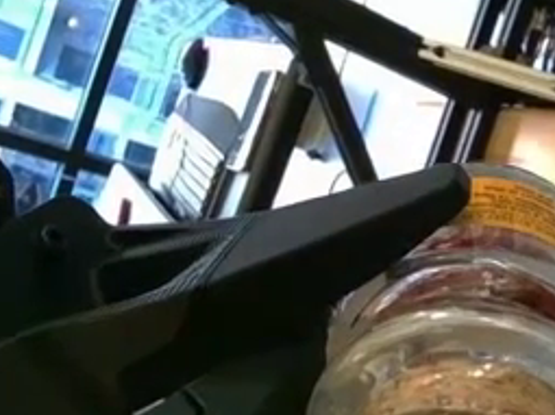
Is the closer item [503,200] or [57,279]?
[503,200]

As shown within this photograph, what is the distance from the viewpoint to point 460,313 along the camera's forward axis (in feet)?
0.276

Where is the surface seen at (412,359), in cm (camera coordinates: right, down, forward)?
(1.6, 1.8, 8.1)

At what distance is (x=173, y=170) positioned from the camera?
1428 mm

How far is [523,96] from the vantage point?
674 mm

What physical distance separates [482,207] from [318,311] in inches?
1.21

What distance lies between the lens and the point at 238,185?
1099 mm

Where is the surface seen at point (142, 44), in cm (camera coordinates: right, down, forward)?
(-57.8, -72.5, 328.7)

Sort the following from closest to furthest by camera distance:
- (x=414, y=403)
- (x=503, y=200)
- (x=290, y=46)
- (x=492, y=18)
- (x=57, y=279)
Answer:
1. (x=414, y=403)
2. (x=503, y=200)
3. (x=57, y=279)
4. (x=290, y=46)
5. (x=492, y=18)

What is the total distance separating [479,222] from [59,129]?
130.09 inches

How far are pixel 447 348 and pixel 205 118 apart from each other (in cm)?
129.9

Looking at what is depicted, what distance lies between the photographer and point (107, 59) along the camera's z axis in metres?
3.261

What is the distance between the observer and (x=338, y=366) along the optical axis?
0.088 metres

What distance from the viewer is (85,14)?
3.247 meters

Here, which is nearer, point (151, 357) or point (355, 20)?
point (151, 357)

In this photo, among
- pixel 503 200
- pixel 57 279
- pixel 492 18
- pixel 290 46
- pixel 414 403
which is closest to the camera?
pixel 414 403

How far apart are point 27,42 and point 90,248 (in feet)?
10.735

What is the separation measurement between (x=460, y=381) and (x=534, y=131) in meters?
0.619

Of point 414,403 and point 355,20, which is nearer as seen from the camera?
point 414,403

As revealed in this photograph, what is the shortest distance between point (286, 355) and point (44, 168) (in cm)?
330.6

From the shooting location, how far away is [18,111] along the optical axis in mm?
3205

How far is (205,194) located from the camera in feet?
3.964

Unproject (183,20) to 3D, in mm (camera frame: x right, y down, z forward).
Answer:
(-405, -847, 3317)
